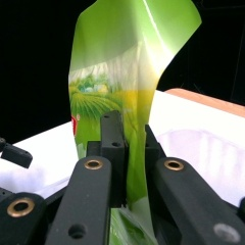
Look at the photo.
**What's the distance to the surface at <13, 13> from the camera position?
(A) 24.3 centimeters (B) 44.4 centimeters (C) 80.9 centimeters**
(C)

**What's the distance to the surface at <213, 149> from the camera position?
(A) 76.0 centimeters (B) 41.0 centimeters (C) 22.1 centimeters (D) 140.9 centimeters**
(C)

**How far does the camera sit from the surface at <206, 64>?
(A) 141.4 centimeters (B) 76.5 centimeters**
(A)

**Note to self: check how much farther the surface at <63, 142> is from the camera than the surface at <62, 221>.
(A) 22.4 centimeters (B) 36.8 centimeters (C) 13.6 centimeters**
(B)

